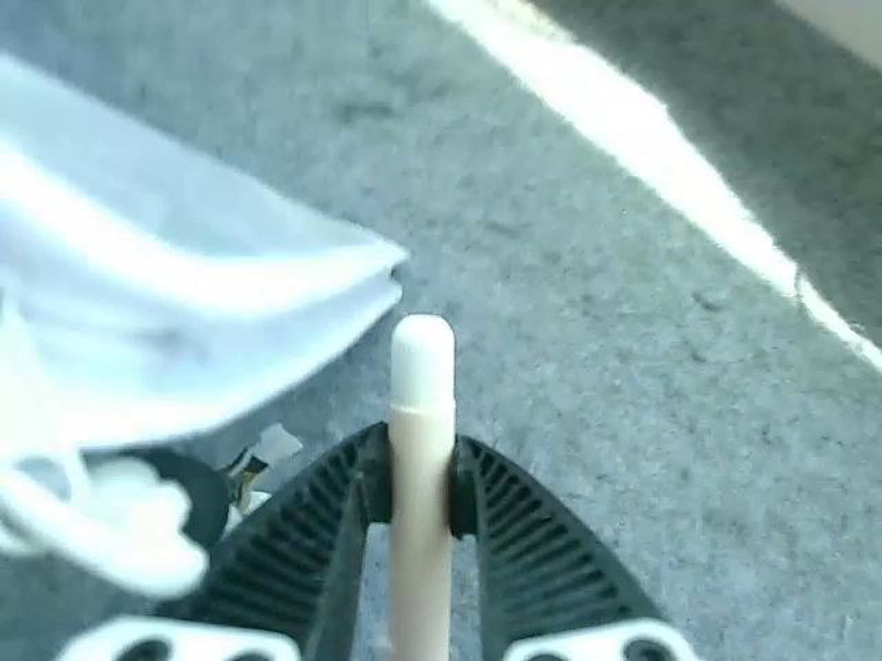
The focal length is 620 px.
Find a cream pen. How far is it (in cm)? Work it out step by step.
Pixel: (421, 415)
Opposite edges: (393, 487), (447, 487)
Span in the image = 447 - 393 = 54 px
True span: about 1.1 cm
Depth = focal length * true span / span in the image = 620 * 1.1 / 54 = 12.6 cm
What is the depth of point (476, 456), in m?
0.124
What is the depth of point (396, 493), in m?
0.125
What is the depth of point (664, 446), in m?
0.255
